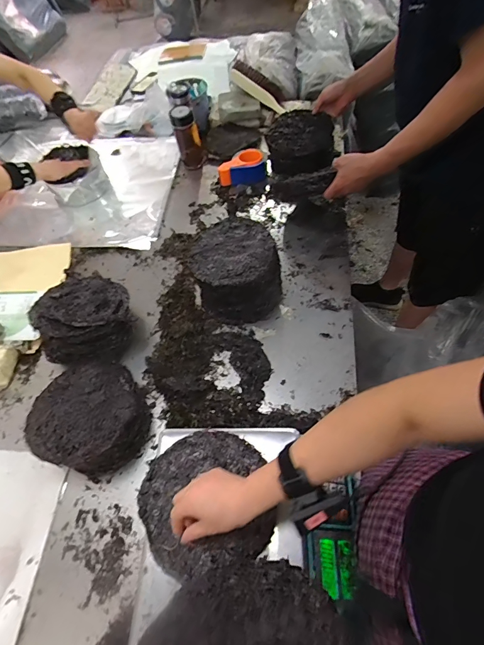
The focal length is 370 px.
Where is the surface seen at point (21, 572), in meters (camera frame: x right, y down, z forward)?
(-0.405, 0.458, 0.678)

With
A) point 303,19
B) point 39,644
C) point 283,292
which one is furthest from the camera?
point 303,19

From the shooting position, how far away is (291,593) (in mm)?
376

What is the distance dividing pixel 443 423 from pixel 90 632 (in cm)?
67.8

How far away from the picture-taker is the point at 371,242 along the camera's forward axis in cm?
187.7

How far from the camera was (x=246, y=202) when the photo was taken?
3.782 ft

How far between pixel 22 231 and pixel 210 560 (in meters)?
1.23

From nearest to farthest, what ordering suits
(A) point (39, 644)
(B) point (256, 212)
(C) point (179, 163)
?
(A) point (39, 644), (B) point (256, 212), (C) point (179, 163)

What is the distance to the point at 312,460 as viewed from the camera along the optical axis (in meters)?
0.42

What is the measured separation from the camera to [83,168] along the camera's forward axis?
1.16 meters

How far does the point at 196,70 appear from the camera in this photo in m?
1.38

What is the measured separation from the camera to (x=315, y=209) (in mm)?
1138

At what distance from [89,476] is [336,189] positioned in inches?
34.18

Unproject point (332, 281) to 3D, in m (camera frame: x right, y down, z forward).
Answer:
(0.232, -0.104, 0.952)

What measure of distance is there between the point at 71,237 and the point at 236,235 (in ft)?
2.29

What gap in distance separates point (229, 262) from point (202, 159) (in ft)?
2.00

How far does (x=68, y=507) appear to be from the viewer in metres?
0.73

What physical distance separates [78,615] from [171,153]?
1.38 metres

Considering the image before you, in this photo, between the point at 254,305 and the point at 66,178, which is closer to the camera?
the point at 254,305

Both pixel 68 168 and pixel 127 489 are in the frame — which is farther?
pixel 68 168

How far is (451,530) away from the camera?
1.388 feet

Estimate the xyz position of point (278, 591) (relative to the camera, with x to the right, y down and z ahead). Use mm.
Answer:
(38, 277, 380)

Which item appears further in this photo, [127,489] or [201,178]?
[201,178]
